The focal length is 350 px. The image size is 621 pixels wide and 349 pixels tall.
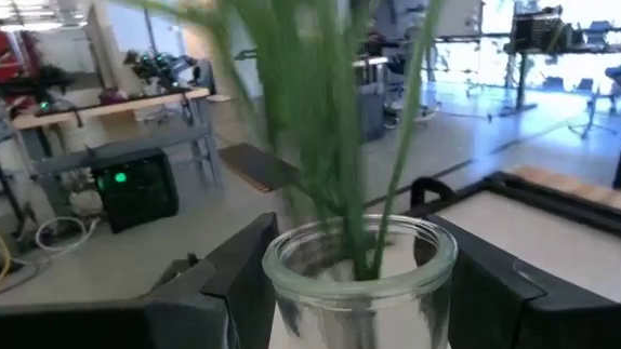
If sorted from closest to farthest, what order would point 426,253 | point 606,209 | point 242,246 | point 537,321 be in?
1. point 537,321
2. point 242,246
3. point 426,253
4. point 606,209

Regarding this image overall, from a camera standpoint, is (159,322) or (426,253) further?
(426,253)

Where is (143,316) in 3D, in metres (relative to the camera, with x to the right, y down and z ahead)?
(-0.019, 0.016, 0.039)

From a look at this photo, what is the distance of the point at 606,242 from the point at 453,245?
0.64 m

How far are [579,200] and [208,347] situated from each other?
779 millimetres

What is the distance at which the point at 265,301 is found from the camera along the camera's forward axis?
8.9 cm

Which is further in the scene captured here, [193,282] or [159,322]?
[193,282]

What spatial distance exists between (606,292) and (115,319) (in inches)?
23.91

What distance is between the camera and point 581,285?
0.47 m

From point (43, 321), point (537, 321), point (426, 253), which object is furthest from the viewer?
point (426, 253)

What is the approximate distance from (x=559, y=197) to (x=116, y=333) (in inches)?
31.67

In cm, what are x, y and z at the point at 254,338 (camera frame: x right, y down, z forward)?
(-1.3, 3.7, 8.0)

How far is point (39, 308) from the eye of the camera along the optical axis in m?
0.04

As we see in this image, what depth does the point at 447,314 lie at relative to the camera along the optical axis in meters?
0.09

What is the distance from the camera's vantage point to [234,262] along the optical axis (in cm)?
7.5

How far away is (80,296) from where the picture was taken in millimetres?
1970

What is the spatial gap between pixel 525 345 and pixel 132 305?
64 mm

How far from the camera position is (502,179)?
761mm

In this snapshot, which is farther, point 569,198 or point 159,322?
point 569,198

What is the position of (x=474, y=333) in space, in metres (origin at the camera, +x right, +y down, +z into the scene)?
(0.037, 0.036, 0.077)

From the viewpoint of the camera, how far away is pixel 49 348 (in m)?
0.04

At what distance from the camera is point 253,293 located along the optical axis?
0.255 feet
